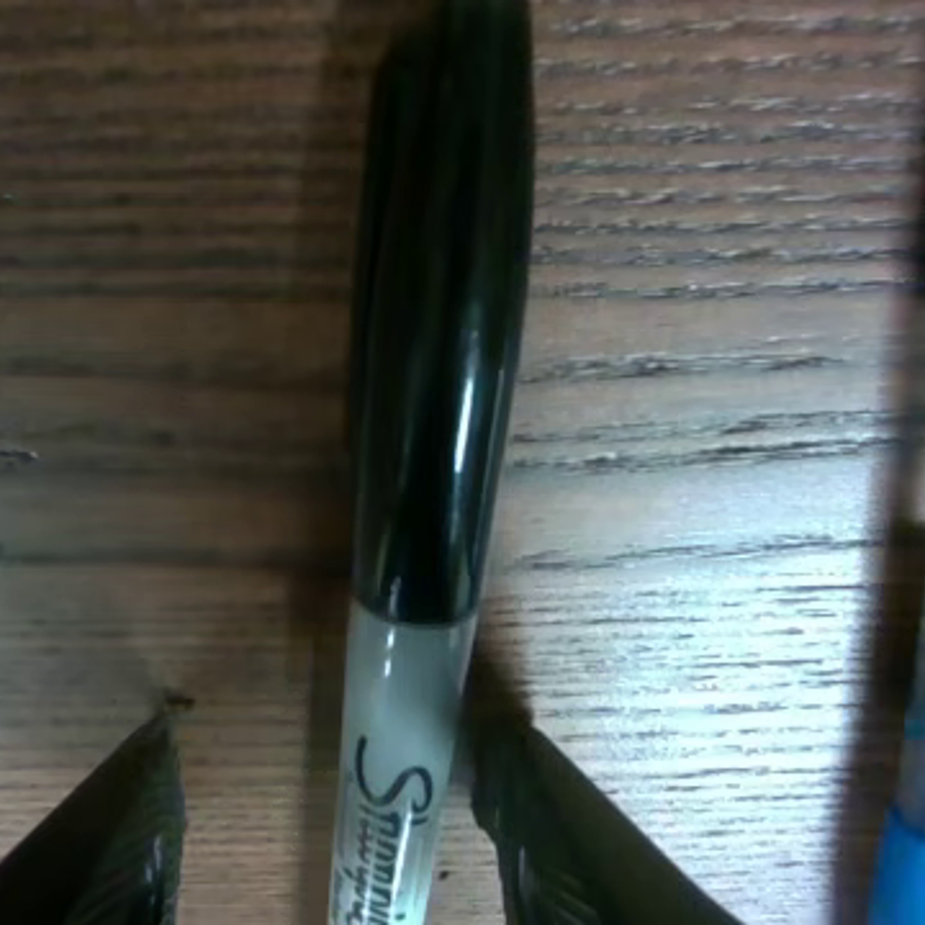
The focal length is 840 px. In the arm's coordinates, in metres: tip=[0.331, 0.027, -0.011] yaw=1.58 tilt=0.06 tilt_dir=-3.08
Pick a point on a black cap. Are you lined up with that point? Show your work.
Black cap: at (448, 142)
Spot straight below the gripper: (340, 765)
Offset right in the image ~ 0.009 m
Offset up in the image ~ 0.066 m
Image right, in the arm's axes = (cos(yaw), sin(yaw)) = (cos(1.58), sin(1.58)) = (-0.009, 1.000)
Image up, in the arm's axes = (-sin(yaw), cos(yaw)) = (-1.000, -0.009)
Move = offset right * image right + offset up * image up = 0.009 * (-0.009, 1.000) + 0.066 * (-1.000, -0.009) = (-0.066, 0.008) m
Target = tip + move = (0.331, 0.027) + (-0.066, 0.008) = (0.265, 0.035) m
Length of the move = sqrt((-0.066)**2 + 0.008**2) = 0.066 m
Lined up (within 0.02 m)? 0.066 >= 0.02, so no
